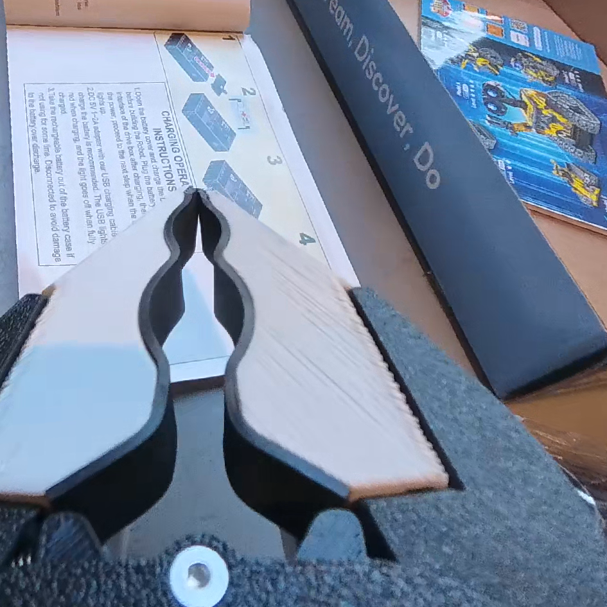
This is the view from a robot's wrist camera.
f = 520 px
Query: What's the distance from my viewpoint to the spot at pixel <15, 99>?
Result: Roughly 0.20 metres from the viewpoint.
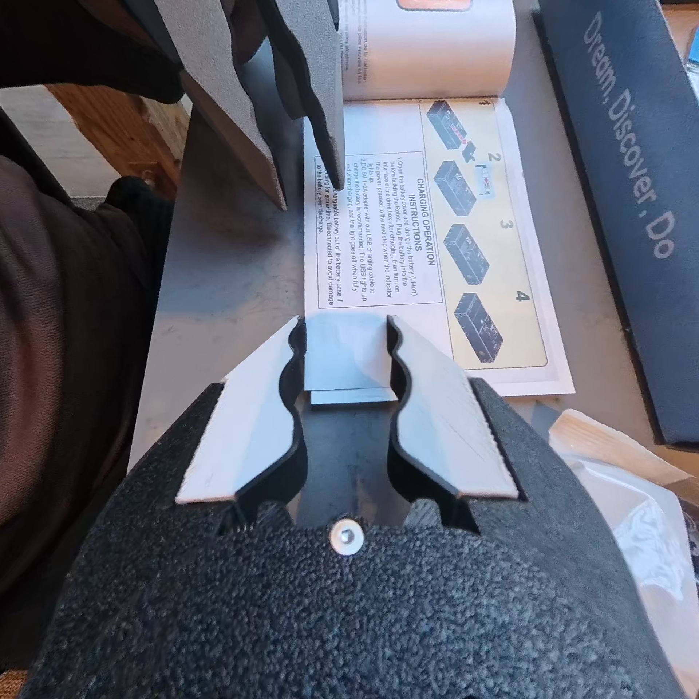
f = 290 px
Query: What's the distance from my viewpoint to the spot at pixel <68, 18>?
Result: Roughly 0.18 metres from the viewpoint.
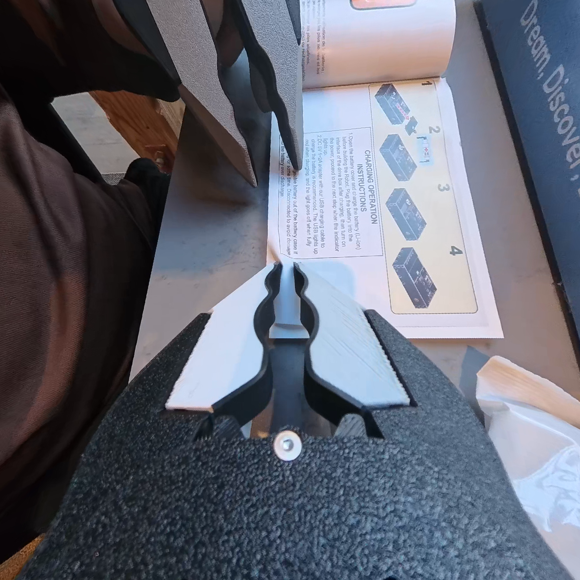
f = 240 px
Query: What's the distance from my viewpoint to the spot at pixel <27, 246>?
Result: Roughly 0.16 metres from the viewpoint.
